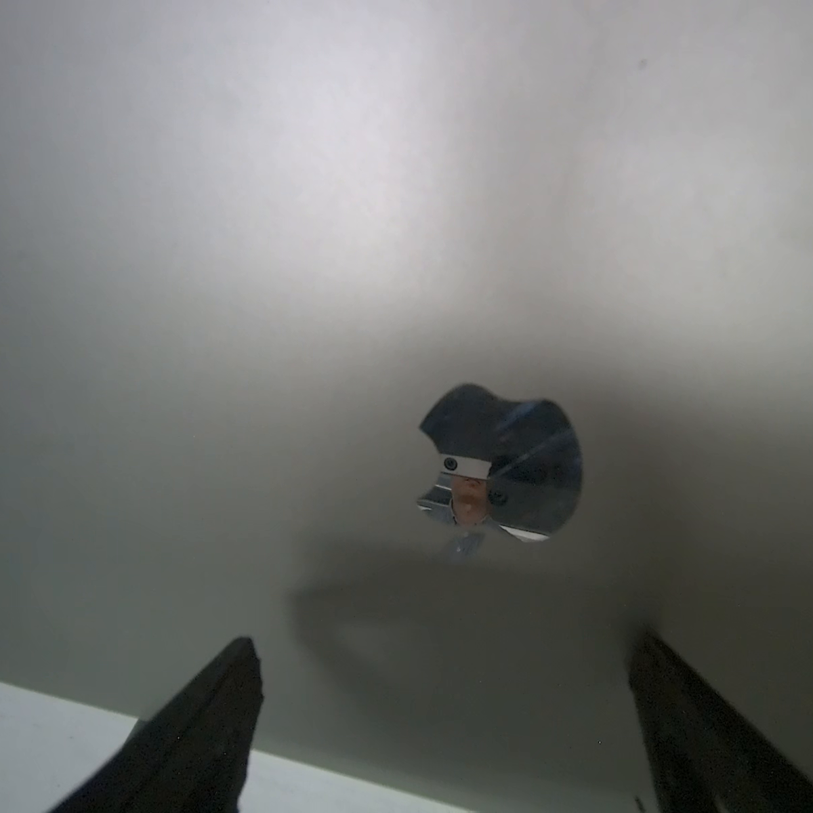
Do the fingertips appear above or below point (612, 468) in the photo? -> below
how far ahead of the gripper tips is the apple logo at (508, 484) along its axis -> 1.0 cm
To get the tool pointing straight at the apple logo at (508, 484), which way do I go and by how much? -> right by 1.1 cm, up by 3.5 cm
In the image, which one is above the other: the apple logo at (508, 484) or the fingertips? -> the apple logo at (508, 484)
